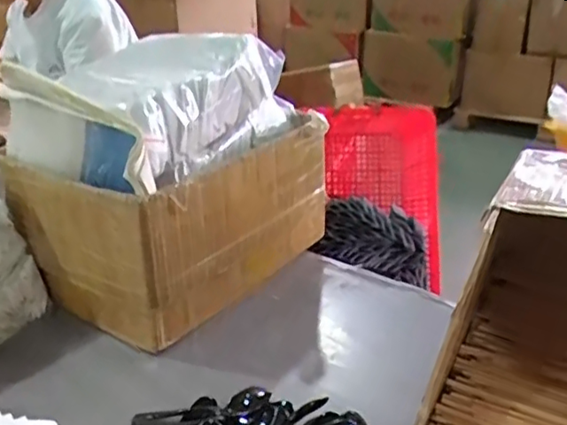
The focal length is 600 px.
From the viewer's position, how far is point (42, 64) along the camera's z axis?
54.91 inches

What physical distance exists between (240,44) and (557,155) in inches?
18.19

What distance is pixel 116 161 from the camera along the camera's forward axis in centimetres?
73.3

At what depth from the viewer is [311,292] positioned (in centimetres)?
89.3

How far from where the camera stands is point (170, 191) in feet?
2.289

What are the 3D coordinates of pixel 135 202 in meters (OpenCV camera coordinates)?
(-0.166, -0.011, 0.671)

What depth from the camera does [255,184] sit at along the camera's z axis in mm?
853

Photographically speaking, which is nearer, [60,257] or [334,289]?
[60,257]

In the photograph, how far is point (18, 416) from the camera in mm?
660

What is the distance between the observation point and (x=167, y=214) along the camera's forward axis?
2.307 feet

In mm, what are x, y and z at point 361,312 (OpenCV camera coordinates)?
(113, 144, 854)

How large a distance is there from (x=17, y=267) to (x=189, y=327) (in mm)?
244

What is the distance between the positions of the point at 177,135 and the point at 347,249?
1005 mm

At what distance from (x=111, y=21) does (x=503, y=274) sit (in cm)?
106.1

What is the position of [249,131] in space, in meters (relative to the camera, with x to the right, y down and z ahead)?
(-0.051, -0.121, 0.895)

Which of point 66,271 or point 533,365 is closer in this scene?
point 533,365

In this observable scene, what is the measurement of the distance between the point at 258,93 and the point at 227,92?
88mm

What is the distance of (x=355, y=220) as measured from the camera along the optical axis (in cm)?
165.8

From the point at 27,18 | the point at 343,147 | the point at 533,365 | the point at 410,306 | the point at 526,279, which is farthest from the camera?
the point at 343,147

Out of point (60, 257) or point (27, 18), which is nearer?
point (60, 257)

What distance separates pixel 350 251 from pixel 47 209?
1.053 m

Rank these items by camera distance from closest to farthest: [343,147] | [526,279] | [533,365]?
[533,365], [526,279], [343,147]

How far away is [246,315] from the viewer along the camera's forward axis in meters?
0.777
